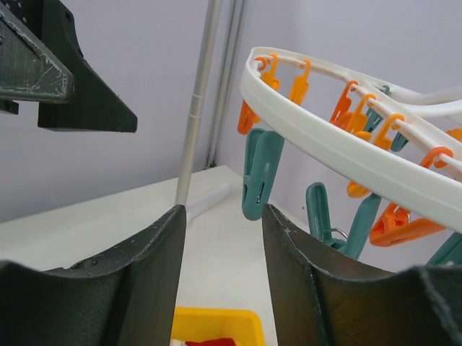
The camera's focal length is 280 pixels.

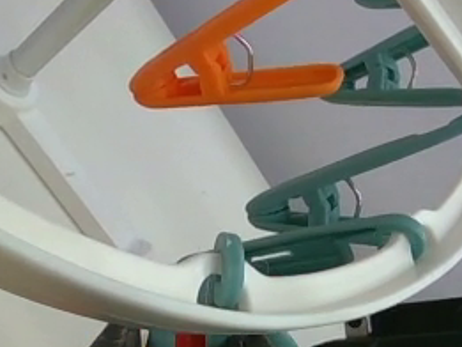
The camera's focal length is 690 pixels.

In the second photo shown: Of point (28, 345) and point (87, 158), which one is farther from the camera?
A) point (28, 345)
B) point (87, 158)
B
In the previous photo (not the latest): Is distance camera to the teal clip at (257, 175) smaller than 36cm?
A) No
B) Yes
B
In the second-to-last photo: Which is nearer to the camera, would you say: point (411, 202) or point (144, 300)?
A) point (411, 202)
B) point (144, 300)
B
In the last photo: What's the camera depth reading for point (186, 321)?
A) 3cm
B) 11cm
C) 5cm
B
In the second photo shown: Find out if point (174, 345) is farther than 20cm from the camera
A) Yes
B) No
B
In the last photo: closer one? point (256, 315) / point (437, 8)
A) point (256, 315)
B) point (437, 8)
A
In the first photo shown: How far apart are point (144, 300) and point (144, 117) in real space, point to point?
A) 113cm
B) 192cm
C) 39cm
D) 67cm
D
